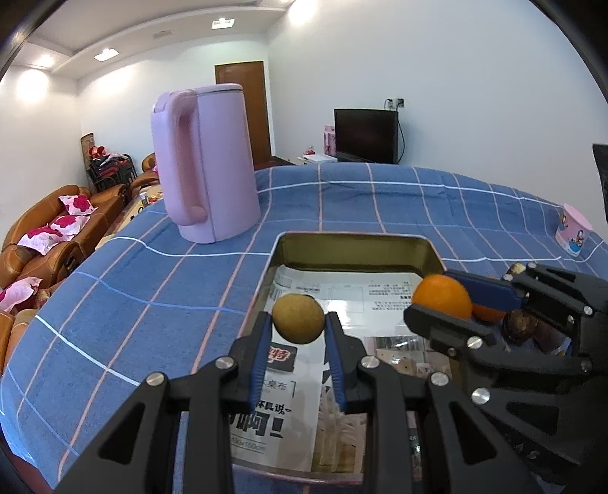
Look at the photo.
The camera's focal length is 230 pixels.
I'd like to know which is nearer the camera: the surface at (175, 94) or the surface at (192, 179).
The surface at (175, 94) is closer.
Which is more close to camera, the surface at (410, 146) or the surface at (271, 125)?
Closer: the surface at (410, 146)
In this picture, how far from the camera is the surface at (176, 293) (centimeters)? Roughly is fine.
It's 22 centimetres away.
